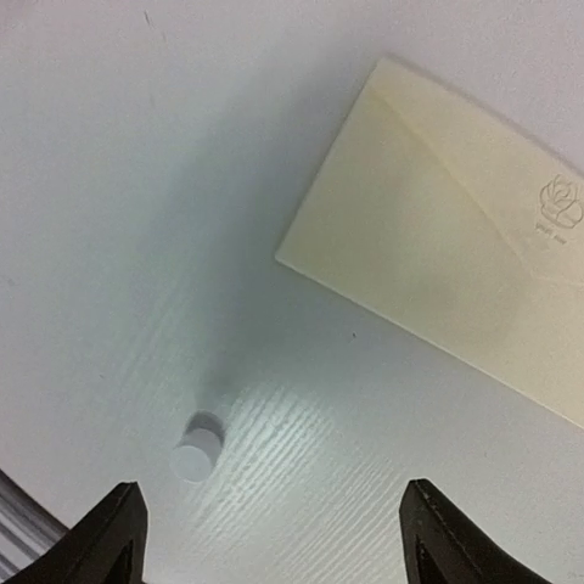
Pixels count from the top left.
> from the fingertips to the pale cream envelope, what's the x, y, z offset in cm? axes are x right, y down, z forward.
(9.3, -7.4, 8.1)
